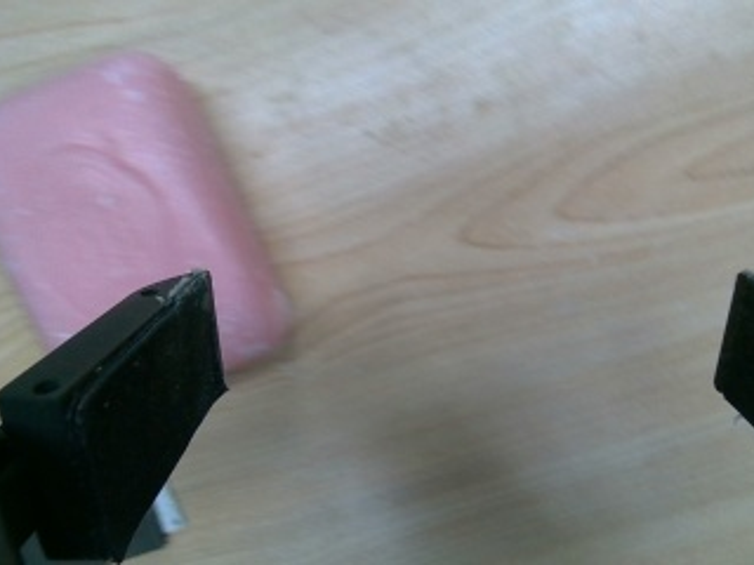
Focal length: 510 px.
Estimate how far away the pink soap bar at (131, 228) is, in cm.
11.3
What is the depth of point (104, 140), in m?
0.112
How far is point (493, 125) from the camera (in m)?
0.144
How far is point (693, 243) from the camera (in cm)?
14.9
